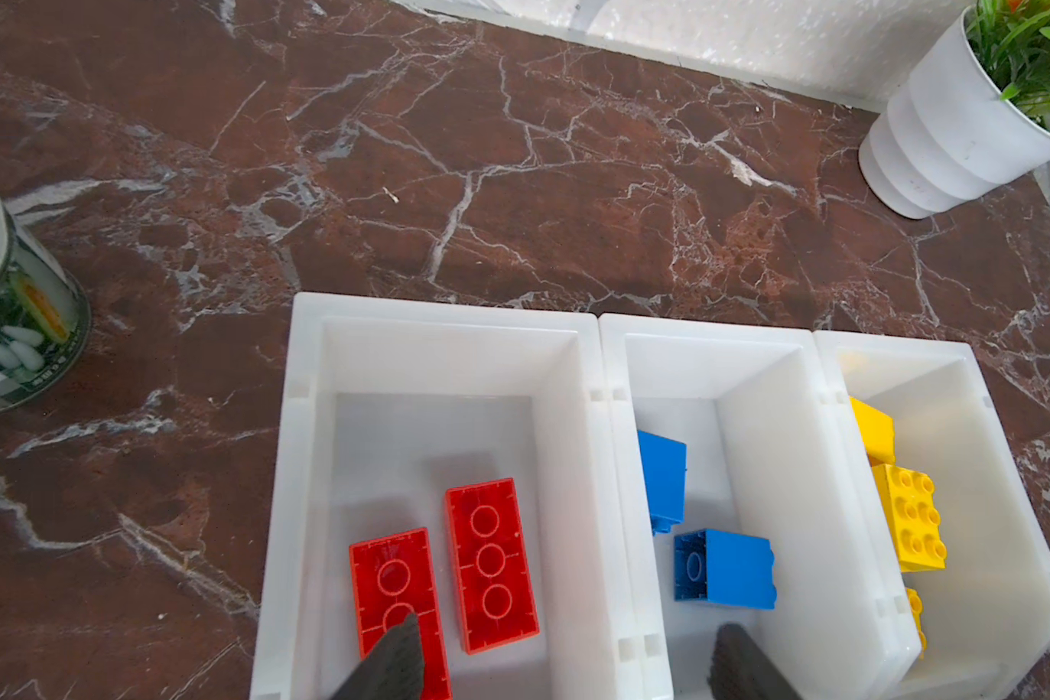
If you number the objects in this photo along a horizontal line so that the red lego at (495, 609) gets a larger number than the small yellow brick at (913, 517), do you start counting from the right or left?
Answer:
Right
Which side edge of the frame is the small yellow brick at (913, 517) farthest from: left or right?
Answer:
Left
